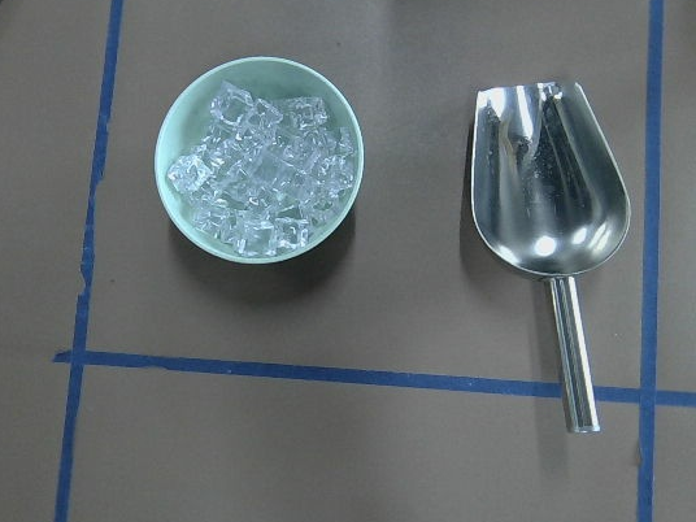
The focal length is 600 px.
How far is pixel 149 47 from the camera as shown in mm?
455

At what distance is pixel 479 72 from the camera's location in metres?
0.442

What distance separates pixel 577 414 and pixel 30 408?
37.4 centimetres

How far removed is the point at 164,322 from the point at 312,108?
0.609 ft

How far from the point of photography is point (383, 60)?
44.6cm

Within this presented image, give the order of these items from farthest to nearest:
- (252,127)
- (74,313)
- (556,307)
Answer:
(74,313), (252,127), (556,307)

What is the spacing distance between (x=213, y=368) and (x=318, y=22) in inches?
10.51

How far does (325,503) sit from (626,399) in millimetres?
218

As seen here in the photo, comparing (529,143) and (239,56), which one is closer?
(529,143)

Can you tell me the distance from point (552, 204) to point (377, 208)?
119 mm

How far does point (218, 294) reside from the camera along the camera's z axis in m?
0.432

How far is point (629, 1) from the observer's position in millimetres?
443

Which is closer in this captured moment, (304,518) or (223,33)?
(304,518)

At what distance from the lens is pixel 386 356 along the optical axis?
42.3 centimetres

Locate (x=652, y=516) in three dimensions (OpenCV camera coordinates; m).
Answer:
(0.203, 0.170, 0.405)

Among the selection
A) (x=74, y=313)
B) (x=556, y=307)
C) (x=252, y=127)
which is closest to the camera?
(x=556, y=307)

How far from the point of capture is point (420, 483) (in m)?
0.413

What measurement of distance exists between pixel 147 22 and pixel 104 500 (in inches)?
14.01

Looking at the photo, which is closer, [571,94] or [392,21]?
[571,94]

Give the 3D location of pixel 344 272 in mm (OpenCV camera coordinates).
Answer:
(-2, 8, 430)

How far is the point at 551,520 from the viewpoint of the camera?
40.7 centimetres

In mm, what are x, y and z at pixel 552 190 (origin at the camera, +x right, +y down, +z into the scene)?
(137, -47, 409)

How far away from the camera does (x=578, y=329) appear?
37.2cm
